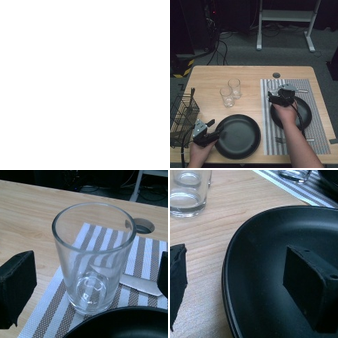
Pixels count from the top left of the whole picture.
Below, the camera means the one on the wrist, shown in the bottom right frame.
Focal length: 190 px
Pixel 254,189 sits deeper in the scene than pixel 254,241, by 14 cm.
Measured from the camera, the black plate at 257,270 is 15 cm away.
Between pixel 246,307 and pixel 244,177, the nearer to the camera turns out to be pixel 246,307.
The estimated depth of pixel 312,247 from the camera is 20 cm.
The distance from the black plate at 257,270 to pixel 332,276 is 8 cm.
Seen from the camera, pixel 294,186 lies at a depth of 35 cm.
